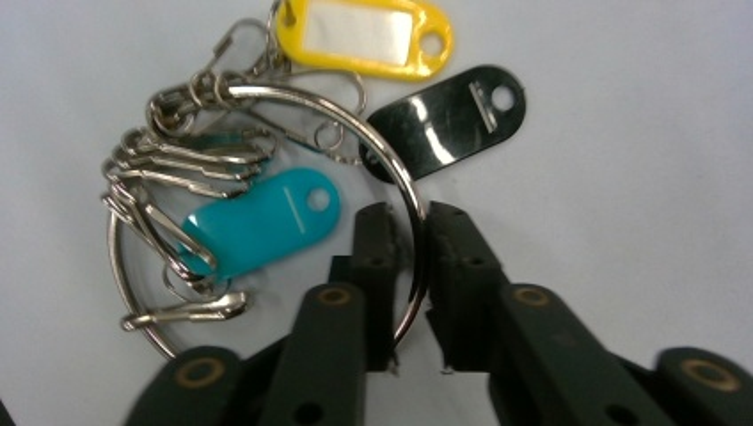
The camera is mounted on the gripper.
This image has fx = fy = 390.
Please, the length of the blue tag at (261, 226)? Use a full sentence. Physically, the blue tag at (261, 226) is about 4.0 centimetres in length.
Distance from the yellow tag at (375, 38) to the blue tag at (261, 226)? Use a full sentence. Measured in 3D, the distance from the blue tag at (261, 226) to the yellow tag at (375, 38) is 6.0 centimetres.
Give me the width of the blue tag at (261, 226), please. Use a full sentence. From the image, the width of the blue tag at (261, 226) is estimated at 2.1 centimetres.
